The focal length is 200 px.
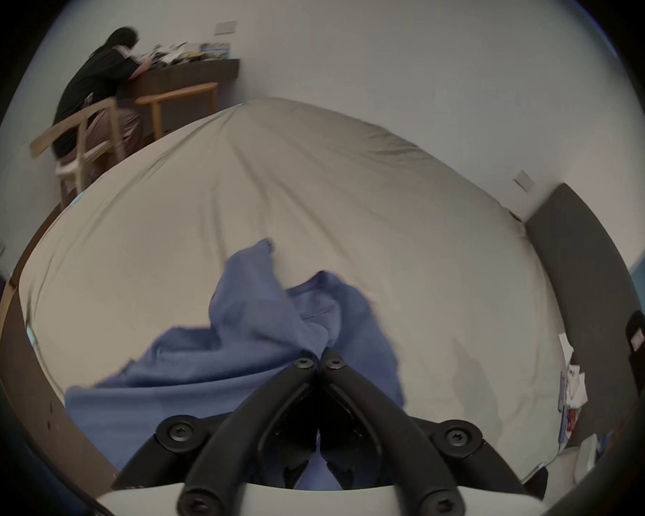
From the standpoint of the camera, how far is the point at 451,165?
3.234ft

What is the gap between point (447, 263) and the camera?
435mm

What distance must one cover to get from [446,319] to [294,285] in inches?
11.65

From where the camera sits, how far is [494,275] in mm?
482

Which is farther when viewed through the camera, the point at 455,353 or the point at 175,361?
the point at 455,353

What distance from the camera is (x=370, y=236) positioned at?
40.8 centimetres

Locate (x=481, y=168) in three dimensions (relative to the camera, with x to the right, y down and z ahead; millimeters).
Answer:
(973, -554, 914)

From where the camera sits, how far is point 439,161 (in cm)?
99.9

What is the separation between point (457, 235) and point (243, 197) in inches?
23.54

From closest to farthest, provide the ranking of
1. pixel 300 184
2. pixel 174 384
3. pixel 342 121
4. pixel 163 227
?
pixel 174 384
pixel 163 227
pixel 300 184
pixel 342 121

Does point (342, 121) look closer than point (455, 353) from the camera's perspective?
No

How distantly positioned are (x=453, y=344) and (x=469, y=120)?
3.848 ft

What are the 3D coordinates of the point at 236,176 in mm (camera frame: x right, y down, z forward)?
(-197, -188, 413)

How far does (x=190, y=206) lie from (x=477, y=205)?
1141mm

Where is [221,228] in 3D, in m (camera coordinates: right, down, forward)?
(-0.173, -0.051, 0.320)

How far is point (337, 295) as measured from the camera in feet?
0.941

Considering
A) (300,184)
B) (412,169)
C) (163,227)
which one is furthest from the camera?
(412,169)

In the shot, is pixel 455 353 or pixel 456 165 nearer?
pixel 455 353

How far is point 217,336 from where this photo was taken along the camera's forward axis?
21.2 cm

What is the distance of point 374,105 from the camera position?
2.929 feet

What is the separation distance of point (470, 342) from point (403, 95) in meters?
1.156

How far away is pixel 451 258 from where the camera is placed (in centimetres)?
45.4

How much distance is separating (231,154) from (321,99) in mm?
836
